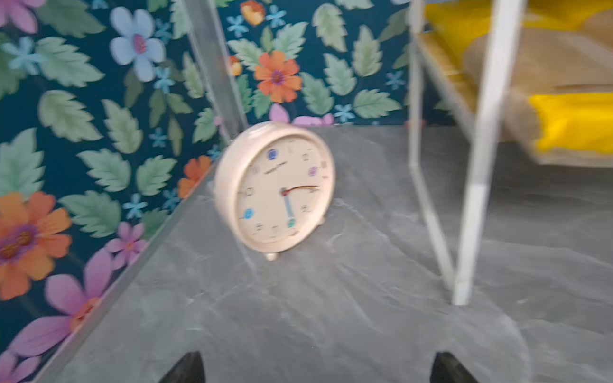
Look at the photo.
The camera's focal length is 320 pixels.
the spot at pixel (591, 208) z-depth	12.8 in
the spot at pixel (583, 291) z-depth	10.3 in
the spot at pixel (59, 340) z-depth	14.6 in
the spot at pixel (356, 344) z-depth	10.4 in
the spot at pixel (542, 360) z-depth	9.0 in
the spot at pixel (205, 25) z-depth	21.4 in
